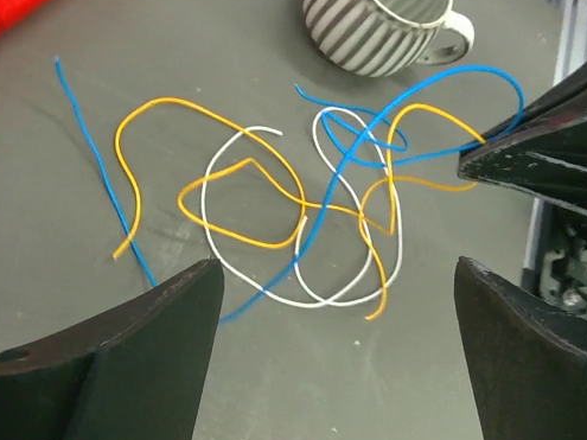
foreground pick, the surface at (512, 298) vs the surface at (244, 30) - The surface at (512, 298)
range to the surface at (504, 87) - 0.44 m
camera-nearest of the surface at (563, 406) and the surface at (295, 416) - The surface at (563, 406)
